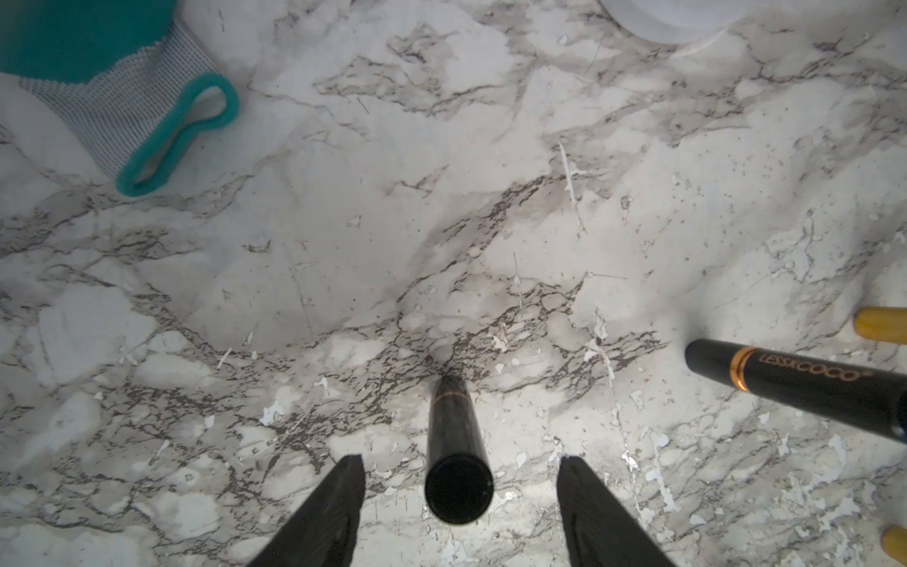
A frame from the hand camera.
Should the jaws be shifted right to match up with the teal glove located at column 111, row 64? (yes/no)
no
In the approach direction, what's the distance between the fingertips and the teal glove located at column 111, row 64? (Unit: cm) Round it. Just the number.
11
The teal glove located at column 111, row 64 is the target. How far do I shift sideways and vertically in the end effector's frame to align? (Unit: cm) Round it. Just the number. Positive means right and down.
(-16, -11)
